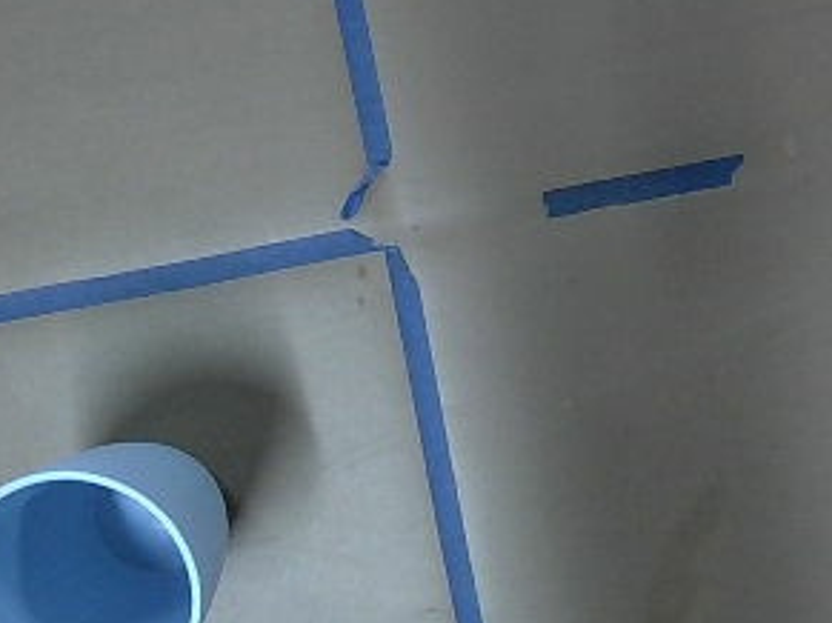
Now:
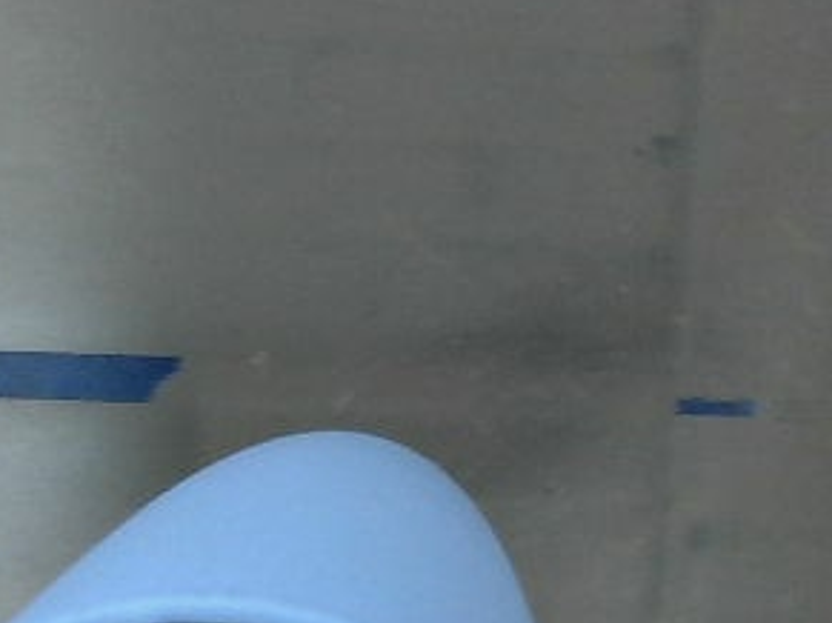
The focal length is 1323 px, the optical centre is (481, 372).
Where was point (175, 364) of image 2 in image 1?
[741, 158]
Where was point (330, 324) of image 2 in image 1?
[825, 115]
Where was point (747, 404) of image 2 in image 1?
out of view
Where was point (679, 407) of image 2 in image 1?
out of view
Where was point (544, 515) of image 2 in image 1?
out of view
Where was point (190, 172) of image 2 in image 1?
[730, 45]
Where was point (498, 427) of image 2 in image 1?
out of view
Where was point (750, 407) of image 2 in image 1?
out of view
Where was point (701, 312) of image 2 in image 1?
out of view
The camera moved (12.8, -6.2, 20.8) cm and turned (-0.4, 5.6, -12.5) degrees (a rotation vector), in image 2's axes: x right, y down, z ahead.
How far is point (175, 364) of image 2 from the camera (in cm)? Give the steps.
Same point in image 1: (741, 158)
Lens distortion: small
Corrected for the turn = (741, 158) rotated by (0.4, -5.6, 12.5) degrees = (650, 199)
Shift in x = 650 - 175 = 475 px
Pixels from centre = 650 - 481 = 169 px
Depth = (focal length × move right - pixels from centre × move ahead) / shift = (1323 × 12.8 - 169 × 20.8) / 475 = (16934.4 - 3515.2) / 475 = 13419.2 / 475 = 28.3 cm
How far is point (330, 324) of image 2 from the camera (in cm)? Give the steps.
Same point in image 1: (825, 115)
Lens distortion: small
Corrected for the turn = (825, 115) rotated by (0.4, -5.6, 12.5) degrees = (738, 176)
Shift in x = 738 - 330 = 408 px
Pixels from centre = 738 - 481 = 257 px
Depth = (focal length × move right - pixels from centre × move ahead) / shift = (1323 × 12.8 - 257 × 20.8) / 408 = (16934.4 - 5345.6) / 408 = 11588.8 / 408 = 28.4 cm
